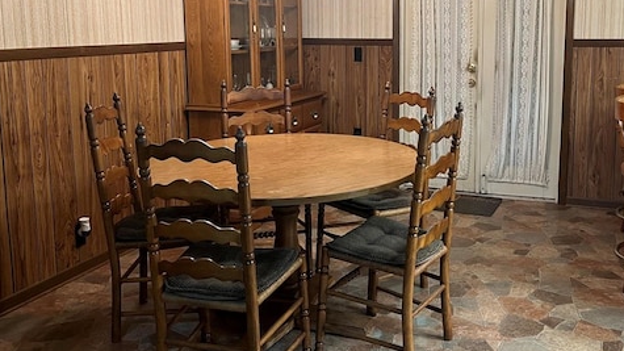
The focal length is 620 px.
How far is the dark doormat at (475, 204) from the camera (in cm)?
473.0
